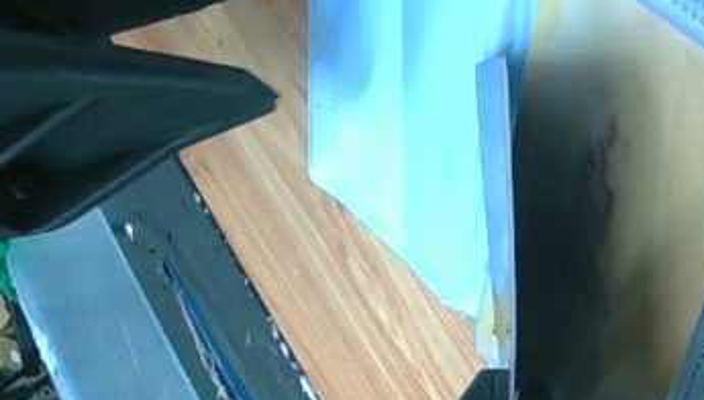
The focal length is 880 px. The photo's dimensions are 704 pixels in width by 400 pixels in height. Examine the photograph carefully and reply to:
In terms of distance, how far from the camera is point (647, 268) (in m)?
0.126

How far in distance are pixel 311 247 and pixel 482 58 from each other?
5.22 inches

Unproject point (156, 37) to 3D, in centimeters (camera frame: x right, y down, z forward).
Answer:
(-7.0, -6.0, 36.0)

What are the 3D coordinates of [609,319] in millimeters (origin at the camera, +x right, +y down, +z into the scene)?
(41, 19, 137)

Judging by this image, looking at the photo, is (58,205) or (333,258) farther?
(333,258)

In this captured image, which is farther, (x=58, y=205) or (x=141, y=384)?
(x=141, y=384)

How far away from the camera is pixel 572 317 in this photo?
0.481ft

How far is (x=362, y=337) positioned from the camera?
266 millimetres

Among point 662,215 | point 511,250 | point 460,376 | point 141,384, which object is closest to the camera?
point 662,215

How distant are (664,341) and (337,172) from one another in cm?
11.5

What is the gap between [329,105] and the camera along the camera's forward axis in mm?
218

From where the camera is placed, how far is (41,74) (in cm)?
19.4

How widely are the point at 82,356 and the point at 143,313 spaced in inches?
9.89

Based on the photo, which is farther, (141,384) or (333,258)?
(141,384)

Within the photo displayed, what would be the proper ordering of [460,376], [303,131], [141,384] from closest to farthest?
[460,376] → [303,131] → [141,384]

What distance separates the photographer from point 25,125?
8.35 inches

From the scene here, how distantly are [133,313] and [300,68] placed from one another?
0.993ft

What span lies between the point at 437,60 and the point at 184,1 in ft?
0.270

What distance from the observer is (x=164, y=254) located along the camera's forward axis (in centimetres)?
43.0

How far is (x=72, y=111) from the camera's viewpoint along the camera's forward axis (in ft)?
0.683

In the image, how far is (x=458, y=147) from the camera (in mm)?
179

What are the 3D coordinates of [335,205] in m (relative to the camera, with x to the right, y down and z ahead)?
(-0.003, 0.002, 0.260)

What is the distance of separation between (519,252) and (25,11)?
0.497ft
